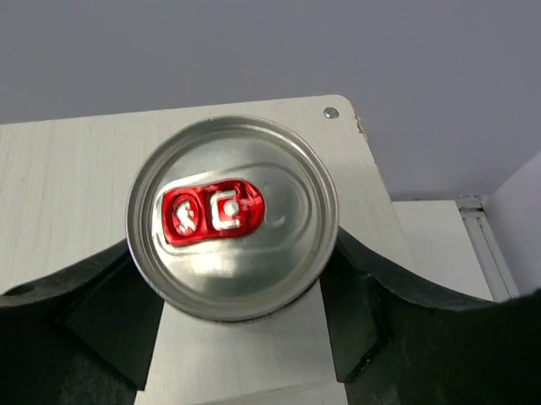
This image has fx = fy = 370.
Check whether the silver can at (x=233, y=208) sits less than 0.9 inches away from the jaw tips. No.
